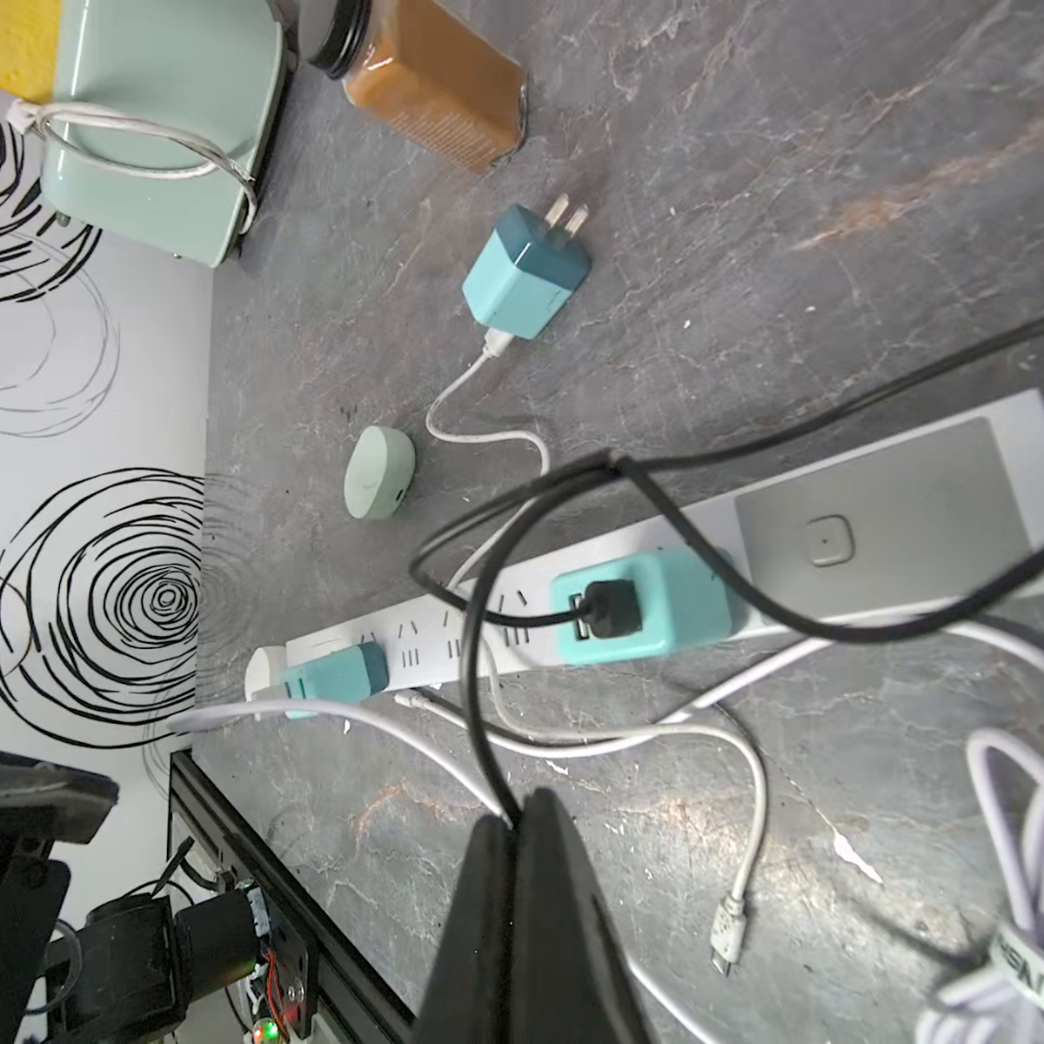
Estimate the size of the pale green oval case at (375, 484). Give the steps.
Real span ≈ 5.8 cm
Edge pixels: (362, 519), (396, 429)
Apparent span = sqrt((396 - 362)^2 + (519 - 429)^2) = 96 px
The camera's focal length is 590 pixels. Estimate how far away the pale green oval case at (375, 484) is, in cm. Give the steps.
Depth = focal length * real span / apparent span = 590 * 5.8 / 96 = 35.6 cm
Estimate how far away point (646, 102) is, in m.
0.259
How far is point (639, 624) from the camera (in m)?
0.172
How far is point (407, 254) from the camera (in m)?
0.399
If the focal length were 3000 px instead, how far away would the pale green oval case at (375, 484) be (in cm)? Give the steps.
Depth = focal length * real span / apparent span = 3000 * 5.8 / 96 = 181.2 cm
